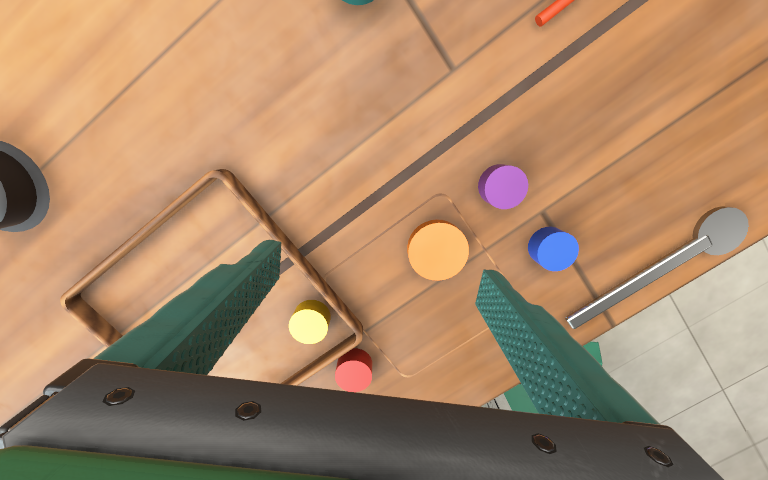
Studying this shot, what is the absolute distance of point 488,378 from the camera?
1.042 feet

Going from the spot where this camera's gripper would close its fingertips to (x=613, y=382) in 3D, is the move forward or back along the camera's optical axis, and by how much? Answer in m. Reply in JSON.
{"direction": "back", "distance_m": 0.096}

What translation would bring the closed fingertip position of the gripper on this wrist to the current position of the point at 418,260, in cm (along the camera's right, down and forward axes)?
(2.9, -0.4, 6.5)

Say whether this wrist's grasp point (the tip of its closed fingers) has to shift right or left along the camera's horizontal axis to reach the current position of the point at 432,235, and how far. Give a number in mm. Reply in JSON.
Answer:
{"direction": "right", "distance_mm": 40}

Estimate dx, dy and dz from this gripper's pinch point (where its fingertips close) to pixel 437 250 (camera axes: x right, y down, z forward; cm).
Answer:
(4.4, -1.2, 6.3)

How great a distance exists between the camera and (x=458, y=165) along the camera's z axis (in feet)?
0.866

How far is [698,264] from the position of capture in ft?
0.948

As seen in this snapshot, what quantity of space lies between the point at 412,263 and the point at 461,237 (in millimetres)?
44

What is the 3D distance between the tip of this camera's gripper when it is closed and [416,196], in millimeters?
88

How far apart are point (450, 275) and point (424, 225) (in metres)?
0.046

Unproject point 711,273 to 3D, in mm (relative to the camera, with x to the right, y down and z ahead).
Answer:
(1109, 113, 1157)

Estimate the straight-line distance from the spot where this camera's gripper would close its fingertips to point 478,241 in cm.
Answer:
11.0

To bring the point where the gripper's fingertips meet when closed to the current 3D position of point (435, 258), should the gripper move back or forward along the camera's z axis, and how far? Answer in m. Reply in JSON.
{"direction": "forward", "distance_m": 0.065}

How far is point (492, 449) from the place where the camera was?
6.5 centimetres

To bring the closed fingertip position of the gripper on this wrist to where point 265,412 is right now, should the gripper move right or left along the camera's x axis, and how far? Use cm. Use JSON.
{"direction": "left", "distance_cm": 2.1}

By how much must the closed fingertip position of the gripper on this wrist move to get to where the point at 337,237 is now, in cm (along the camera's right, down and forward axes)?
(-3.6, -2.2, 7.1)

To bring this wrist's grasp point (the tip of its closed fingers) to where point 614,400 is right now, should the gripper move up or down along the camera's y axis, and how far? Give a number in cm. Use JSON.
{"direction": "down", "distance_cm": 2.7}

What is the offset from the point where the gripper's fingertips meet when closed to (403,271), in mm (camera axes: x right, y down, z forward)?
(18, 6, 80)

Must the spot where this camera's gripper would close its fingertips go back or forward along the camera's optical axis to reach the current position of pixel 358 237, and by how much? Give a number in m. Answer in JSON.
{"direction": "forward", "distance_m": 0.072}

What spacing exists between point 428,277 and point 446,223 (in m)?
0.046
